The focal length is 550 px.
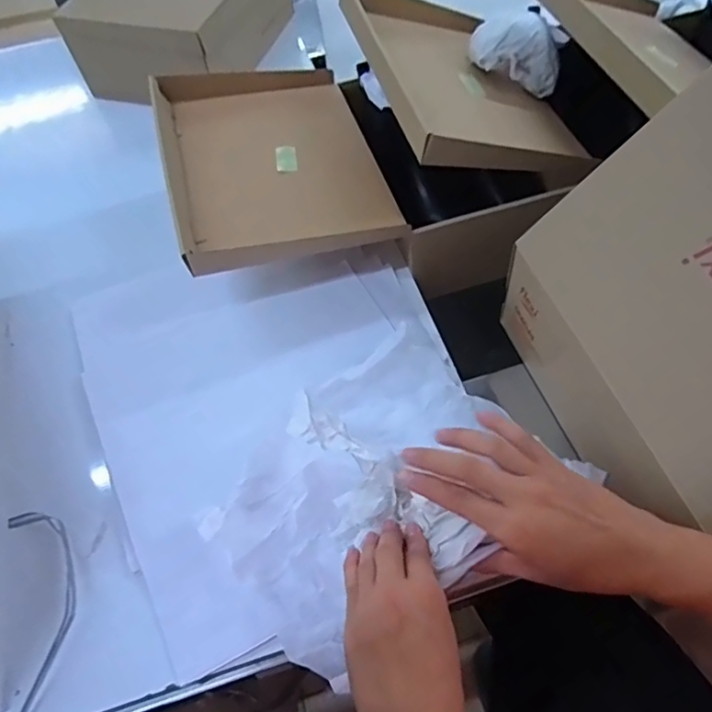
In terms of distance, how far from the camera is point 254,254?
0.64m

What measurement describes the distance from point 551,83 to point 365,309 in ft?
1.34

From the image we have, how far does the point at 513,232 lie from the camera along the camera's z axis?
73.3cm

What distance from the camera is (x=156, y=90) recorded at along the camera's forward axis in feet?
2.59

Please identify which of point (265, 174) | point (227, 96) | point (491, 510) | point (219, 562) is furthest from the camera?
point (227, 96)

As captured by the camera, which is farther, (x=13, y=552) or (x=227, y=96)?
(x=227, y=96)

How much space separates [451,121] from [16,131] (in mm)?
843

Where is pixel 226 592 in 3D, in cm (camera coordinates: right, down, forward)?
(-12.4, 23.1, 52.4)

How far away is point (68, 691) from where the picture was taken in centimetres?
48.6

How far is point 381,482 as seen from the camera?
19.31 inches

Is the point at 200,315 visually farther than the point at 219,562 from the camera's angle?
Yes

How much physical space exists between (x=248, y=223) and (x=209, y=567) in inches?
15.46

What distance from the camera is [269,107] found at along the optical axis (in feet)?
2.74

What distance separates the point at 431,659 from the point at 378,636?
3.8cm

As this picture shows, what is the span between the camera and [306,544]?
52.6cm

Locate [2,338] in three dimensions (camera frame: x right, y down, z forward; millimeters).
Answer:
(-440, -18, 717)

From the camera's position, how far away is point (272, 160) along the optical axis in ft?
2.48

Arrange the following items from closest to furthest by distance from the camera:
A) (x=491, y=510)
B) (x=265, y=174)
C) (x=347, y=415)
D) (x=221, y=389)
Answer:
1. (x=491, y=510)
2. (x=347, y=415)
3. (x=221, y=389)
4. (x=265, y=174)

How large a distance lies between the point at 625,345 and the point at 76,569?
557 mm

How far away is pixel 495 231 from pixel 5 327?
2.112 feet

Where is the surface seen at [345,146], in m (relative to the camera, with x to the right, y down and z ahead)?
(-0.010, -0.279, 0.776)

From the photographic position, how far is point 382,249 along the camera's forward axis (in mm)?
758

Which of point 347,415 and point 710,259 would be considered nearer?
point 710,259
